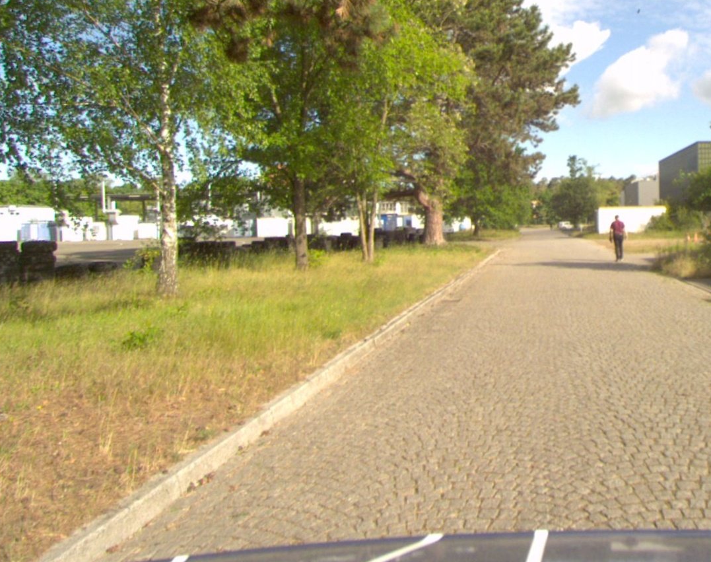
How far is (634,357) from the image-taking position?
22.0ft

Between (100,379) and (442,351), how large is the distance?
12.3 feet

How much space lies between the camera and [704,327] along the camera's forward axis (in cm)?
821

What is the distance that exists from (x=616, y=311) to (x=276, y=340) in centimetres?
615

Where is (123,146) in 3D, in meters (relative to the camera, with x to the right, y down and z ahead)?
(-3.79, -2.44, 12.28)

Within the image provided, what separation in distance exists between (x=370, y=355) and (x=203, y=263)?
37.1 ft

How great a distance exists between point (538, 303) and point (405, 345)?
4.46 metres

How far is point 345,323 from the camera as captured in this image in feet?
28.7

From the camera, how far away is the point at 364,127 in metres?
16.7

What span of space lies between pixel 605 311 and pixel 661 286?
4563mm

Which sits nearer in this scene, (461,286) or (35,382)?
(35,382)

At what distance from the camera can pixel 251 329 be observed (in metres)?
8.02

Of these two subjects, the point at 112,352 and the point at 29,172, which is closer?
the point at 112,352

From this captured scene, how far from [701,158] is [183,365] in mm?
67971

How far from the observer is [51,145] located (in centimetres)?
1194

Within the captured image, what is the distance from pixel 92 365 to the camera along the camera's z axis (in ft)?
21.8

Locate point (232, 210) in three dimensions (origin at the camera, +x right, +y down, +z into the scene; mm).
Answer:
(-3192, -2097, 19366)

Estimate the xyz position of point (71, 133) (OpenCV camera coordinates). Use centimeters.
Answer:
(-502, -289, 1351)

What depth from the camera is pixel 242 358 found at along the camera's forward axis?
6958 millimetres

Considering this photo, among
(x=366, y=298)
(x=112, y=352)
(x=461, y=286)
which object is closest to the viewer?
(x=112, y=352)

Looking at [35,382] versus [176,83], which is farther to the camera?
[176,83]

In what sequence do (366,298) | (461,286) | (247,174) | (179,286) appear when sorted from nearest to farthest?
(366,298) → (179,286) → (461,286) → (247,174)

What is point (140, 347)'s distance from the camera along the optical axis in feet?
23.9
